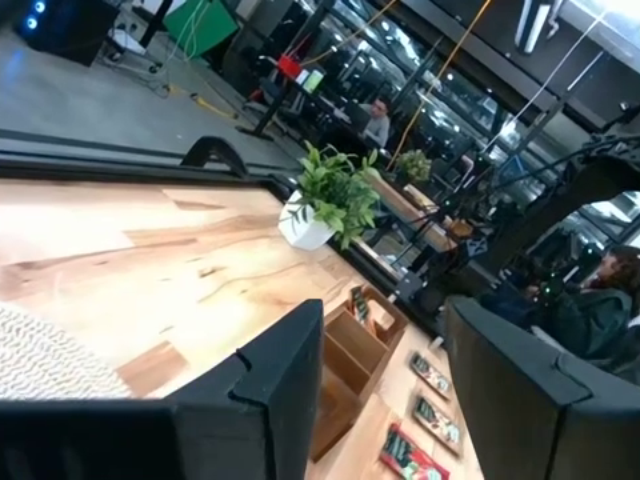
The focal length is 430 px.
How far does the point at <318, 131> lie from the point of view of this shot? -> Estimated at 371 cm.
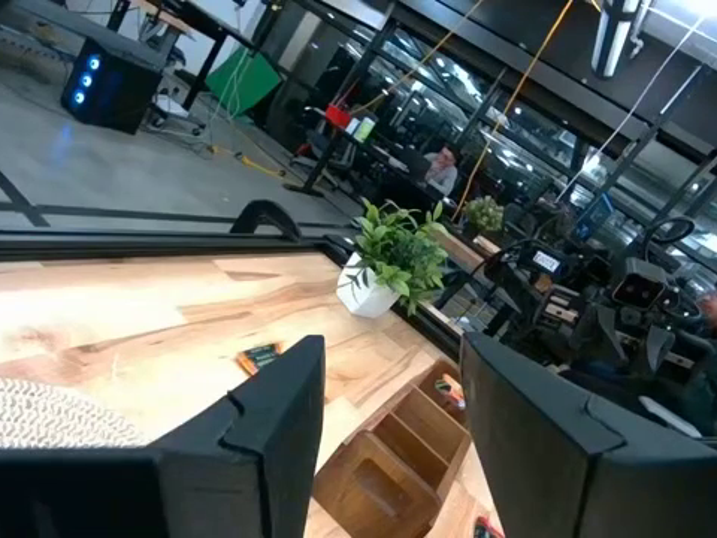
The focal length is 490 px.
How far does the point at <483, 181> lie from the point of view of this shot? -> Estimated at 367 cm.
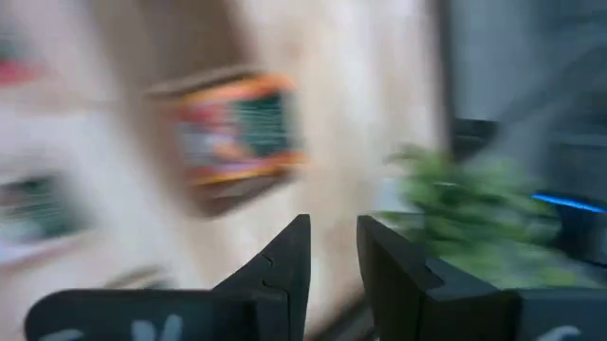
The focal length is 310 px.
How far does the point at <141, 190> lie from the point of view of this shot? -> Estimated at 22 cm.
